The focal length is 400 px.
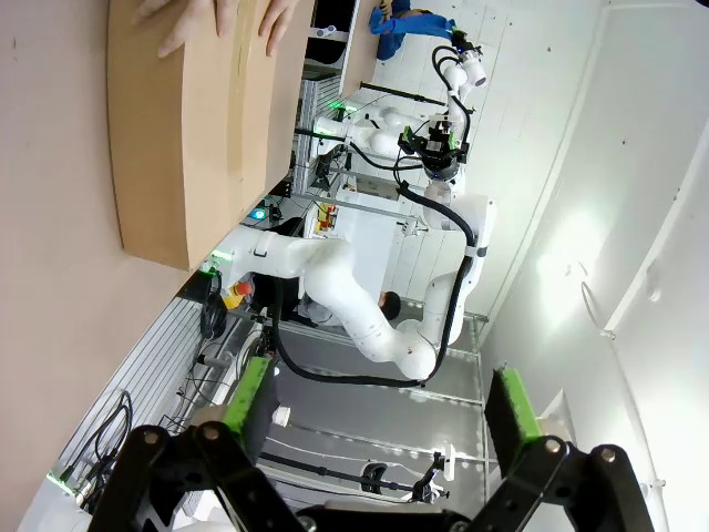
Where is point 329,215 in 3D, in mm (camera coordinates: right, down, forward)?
(-145, -325, 2307)

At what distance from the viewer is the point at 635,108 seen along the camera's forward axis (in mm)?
2178

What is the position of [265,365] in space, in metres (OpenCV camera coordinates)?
(-0.029, 0.031, 0.128)

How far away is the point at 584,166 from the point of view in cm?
285.1

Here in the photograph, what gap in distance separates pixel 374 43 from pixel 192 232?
2268 mm

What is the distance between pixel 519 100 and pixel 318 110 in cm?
201.9

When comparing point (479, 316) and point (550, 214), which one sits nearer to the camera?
point (550, 214)

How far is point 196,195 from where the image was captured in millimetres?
415

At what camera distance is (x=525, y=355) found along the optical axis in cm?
327.9

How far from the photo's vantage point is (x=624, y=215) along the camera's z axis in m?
2.234

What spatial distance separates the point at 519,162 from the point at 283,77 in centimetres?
298.8

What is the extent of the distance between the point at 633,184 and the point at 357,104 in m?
1.986

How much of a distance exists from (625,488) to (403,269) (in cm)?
398.7

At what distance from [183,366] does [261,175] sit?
676 mm

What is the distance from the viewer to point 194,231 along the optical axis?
1.423 ft

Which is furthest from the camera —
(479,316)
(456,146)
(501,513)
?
(479,316)

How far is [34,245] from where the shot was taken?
29.6 cm

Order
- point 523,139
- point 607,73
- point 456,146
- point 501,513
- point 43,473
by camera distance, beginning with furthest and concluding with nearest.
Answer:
point 523,139, point 607,73, point 456,146, point 43,473, point 501,513

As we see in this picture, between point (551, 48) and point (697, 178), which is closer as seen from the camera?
point (697, 178)

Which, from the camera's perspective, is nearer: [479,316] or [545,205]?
[545,205]

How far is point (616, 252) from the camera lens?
7.446 feet

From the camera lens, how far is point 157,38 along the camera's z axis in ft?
0.978

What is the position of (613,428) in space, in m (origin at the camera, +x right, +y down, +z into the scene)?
(1.499, 0.908, 1.868)
